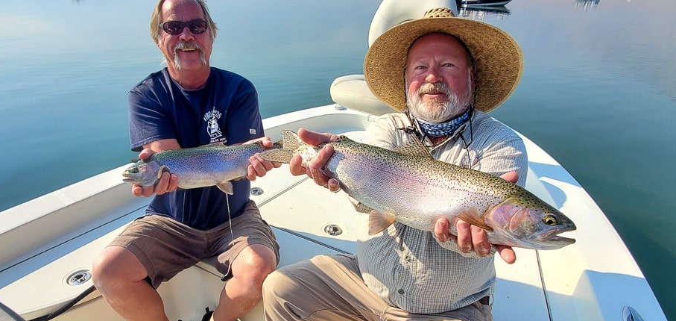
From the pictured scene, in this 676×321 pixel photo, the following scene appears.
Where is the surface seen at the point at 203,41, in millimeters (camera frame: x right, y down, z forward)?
(-1146, -1007, 3239)

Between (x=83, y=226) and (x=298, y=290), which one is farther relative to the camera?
(x=83, y=226)

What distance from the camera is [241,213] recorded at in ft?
10.8

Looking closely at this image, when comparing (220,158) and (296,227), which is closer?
(220,158)

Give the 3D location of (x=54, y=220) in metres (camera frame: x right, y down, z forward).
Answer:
(-2.66, 0.56, 3.37)

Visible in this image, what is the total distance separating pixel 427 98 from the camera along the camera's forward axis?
2.51 m

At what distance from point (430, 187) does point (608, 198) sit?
7204 millimetres

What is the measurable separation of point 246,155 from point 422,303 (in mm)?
1564

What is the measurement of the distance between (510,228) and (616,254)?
2.09 metres

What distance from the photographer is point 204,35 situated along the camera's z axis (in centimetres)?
326

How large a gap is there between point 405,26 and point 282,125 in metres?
3.48

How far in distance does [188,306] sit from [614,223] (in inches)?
272

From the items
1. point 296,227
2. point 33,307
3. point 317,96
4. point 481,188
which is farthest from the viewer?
point 317,96

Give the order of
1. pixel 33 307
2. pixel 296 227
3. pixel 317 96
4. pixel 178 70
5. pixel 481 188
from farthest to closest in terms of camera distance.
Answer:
1. pixel 317 96
2. pixel 296 227
3. pixel 178 70
4. pixel 33 307
5. pixel 481 188

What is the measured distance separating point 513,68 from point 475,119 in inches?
21.5

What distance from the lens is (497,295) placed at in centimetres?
305

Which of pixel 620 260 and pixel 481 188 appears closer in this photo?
pixel 481 188

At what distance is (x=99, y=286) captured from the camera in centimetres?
245

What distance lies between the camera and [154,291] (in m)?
2.67

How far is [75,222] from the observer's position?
11.7 feet

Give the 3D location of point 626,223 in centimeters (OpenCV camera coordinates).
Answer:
(472, 105, 694)

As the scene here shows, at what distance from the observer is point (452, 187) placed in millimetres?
2171

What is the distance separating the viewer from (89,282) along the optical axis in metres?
2.83
